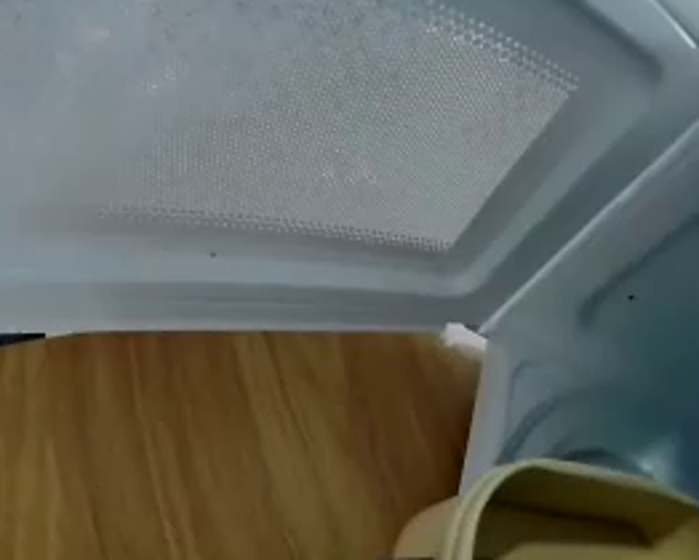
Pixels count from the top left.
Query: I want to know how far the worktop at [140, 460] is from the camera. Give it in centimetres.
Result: 18.8 cm
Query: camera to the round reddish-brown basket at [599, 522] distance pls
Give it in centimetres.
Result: not in frame
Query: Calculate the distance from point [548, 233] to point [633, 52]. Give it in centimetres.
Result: 10.5 cm
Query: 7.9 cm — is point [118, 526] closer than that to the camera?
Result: nope
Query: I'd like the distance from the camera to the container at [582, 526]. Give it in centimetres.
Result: 12.1 cm
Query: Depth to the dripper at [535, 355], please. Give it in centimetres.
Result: not visible
